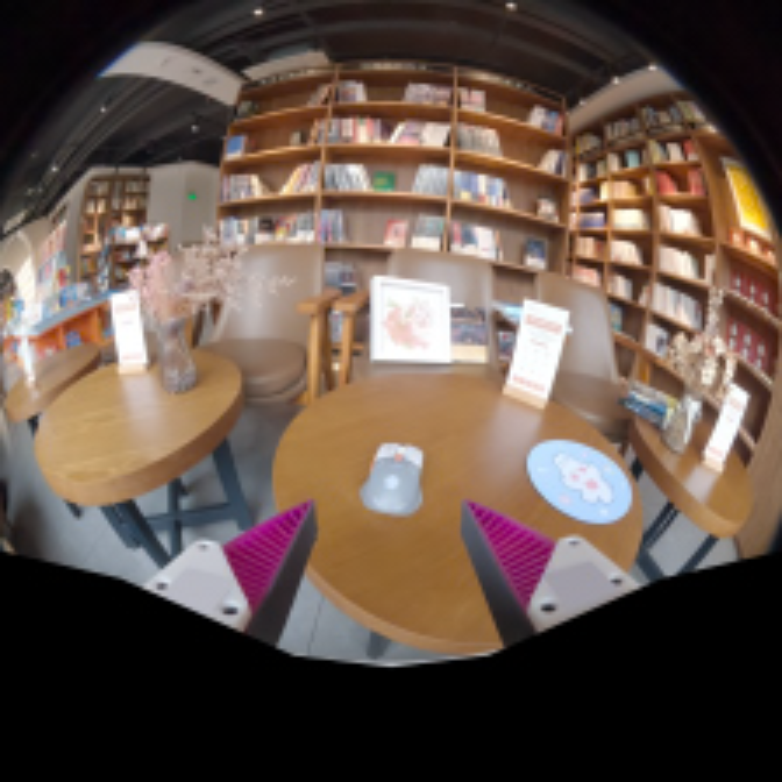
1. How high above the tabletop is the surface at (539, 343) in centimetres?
13.3
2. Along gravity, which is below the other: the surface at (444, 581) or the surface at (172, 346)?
surface at (444, 581)
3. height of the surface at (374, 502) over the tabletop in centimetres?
1.6
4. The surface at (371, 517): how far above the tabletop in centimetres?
0.0
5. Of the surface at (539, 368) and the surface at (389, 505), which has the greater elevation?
surface at (539, 368)
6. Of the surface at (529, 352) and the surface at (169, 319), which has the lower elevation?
surface at (529, 352)
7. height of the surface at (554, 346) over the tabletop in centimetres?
13.8
